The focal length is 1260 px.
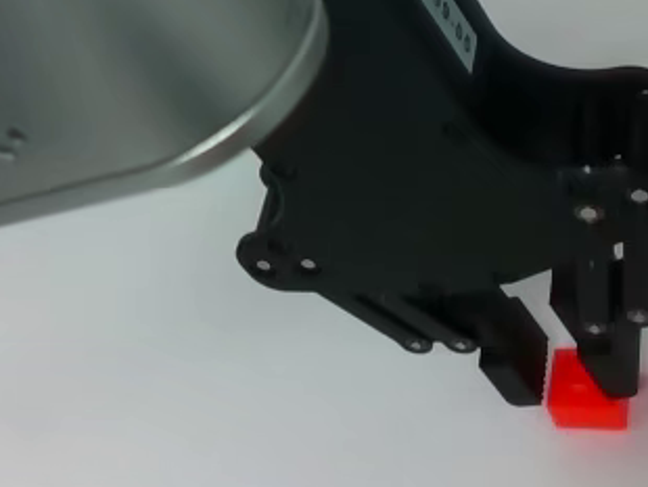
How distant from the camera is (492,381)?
0.275 meters

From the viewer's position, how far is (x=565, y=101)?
206 millimetres

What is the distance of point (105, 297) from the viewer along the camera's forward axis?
0.373 m

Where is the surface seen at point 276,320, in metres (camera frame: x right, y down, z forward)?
(-0.013, 0.021, 0.342)

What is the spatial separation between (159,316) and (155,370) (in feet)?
0.060

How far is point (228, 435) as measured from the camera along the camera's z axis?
0.327 meters

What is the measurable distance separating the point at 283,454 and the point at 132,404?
5.1 cm

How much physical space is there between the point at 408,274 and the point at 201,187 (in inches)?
6.72

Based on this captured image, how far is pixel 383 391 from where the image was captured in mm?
316

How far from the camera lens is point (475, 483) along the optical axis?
0.292 meters

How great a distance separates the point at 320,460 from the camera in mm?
312

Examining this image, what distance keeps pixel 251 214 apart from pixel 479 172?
178 mm

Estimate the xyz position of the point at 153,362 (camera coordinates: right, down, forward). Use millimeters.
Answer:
(-47, 33, 351)

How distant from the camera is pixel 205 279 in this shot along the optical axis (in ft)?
1.185

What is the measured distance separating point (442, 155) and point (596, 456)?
0.385 ft

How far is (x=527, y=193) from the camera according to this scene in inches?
7.81

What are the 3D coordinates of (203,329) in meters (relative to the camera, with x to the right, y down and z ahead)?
(-0.033, 0.024, 0.350)

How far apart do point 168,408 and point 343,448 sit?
0.180ft
